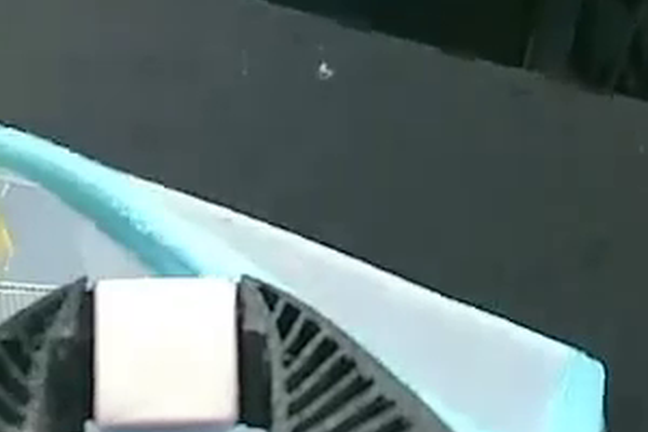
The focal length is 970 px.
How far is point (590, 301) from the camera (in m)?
0.324
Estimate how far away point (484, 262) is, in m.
0.340
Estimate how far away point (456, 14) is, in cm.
71.8
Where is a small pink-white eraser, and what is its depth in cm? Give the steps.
Pixel: (165, 372)
Edges: (93, 375), (236, 375)
Apparent size = 236 - 93 = 143 px
Actual size ≈ 1.7 cm
Depth = focal length * actual size / apparent size = 970 * 1.7 / 143 = 11.5 cm
